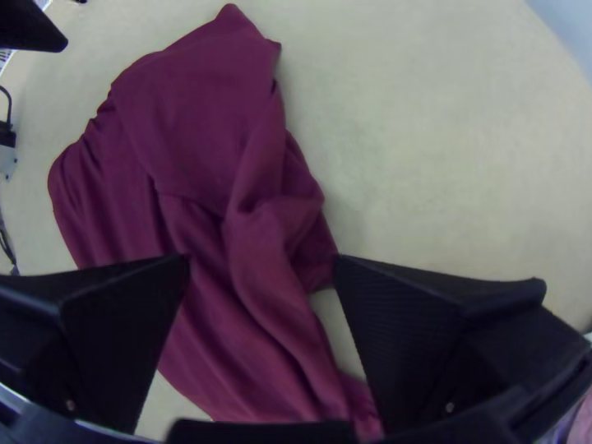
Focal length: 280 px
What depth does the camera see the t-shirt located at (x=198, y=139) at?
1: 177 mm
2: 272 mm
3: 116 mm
1
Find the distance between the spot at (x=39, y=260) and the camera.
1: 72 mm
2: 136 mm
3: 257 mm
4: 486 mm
3
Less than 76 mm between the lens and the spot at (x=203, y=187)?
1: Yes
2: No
2
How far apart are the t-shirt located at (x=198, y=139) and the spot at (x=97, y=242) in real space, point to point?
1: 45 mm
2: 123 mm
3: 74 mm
2
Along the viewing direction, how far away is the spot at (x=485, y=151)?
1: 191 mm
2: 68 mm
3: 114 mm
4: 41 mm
1
